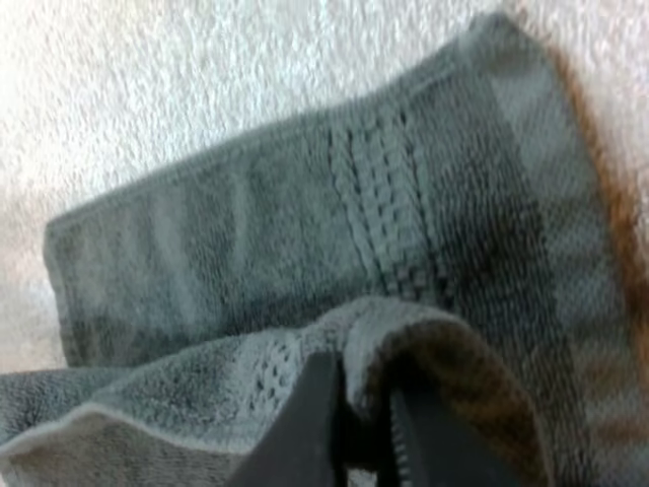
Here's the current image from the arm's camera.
Q: The point at (x=218, y=51) and the point at (x=91, y=28): which is further from the camera?
A: the point at (x=91, y=28)
B: the point at (x=218, y=51)
A: A: the point at (x=91, y=28)
Q: Answer this for the image: the point at (x=370, y=123) closer to the camera than the point at (x=566, y=296)?
A: No
B: Yes
A: A: No
Q: What's the straight distance from the point at (x=194, y=155) over to the point at (x=218, y=51)?
A: 0.052 meters
B: 0.035 meters
A: A: 0.052 meters
